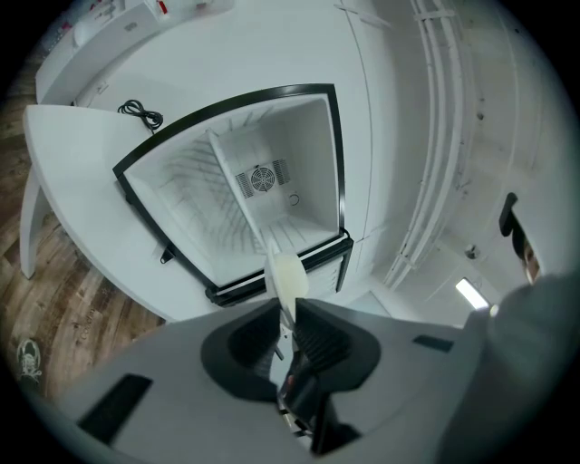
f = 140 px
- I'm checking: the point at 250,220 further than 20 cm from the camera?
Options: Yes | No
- Yes
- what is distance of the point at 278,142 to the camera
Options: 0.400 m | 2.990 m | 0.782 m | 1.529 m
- 0.400 m
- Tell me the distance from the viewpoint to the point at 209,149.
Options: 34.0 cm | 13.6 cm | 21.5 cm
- 34.0 cm
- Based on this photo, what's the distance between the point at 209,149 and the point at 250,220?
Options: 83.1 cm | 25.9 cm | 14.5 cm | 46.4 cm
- 25.9 cm
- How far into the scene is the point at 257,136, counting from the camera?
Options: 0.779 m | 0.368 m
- 0.368 m
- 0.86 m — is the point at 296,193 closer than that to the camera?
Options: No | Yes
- Yes
